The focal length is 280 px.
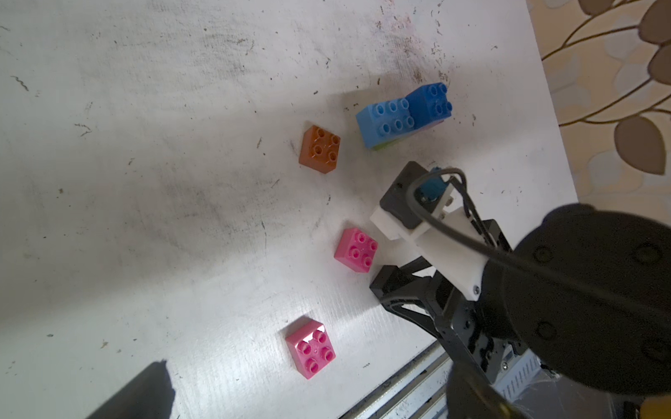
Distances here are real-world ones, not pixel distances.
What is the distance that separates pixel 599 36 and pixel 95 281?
32.69 inches

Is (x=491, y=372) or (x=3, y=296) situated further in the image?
(x=491, y=372)

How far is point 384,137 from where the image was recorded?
0.266 m

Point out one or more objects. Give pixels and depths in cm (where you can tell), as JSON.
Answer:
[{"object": "orange brick", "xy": [319, 148], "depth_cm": 26.0}, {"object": "lime green brick", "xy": [386, 144]}]

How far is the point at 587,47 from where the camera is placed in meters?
0.588

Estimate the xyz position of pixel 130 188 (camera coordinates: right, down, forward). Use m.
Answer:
(-0.152, -0.015, 0.192)

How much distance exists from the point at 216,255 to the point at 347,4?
0.300 meters

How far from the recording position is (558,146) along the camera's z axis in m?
0.575

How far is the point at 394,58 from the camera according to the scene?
0.362 metres

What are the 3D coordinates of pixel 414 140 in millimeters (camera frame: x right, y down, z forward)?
(96, -79, 362)

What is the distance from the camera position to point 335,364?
0.263 m

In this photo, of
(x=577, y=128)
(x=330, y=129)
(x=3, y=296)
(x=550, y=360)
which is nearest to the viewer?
(x=550, y=360)

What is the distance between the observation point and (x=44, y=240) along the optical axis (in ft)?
0.531

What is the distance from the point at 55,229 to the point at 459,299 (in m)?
0.282

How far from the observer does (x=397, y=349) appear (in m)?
0.306

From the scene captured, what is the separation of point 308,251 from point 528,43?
1.897 feet

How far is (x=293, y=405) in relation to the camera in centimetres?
23.6

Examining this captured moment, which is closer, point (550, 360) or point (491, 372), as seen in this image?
point (550, 360)
